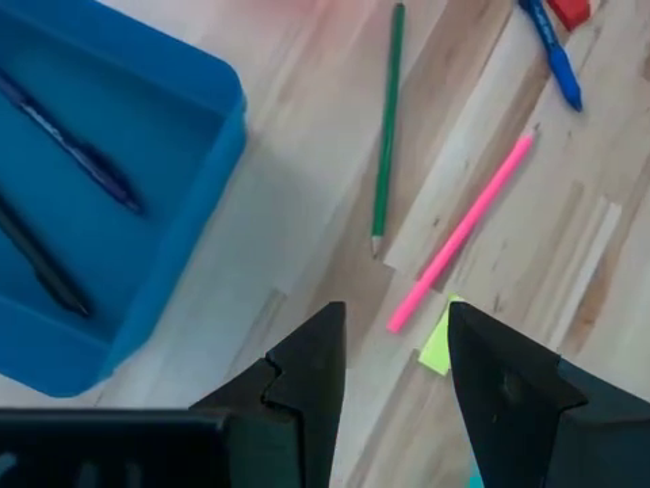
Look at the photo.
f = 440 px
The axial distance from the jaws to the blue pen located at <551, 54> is 0.24 m.
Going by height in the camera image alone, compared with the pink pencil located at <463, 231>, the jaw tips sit lower.
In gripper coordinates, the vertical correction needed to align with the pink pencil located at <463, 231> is 0.03 m down.
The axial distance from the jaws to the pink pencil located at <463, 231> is 0.18 m.
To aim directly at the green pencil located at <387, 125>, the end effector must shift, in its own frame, up.
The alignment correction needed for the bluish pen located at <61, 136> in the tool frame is 0.20 m left and 0.03 m up.
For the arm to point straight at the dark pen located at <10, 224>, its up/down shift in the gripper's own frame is 0.02 m down.
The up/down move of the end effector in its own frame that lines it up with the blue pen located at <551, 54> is 0.08 m up.
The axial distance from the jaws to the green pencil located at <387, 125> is 0.21 m.
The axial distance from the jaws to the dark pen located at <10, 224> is 0.16 m.
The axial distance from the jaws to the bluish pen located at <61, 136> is 0.18 m.
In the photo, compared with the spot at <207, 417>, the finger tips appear higher.
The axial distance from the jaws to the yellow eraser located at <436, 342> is 0.15 m.
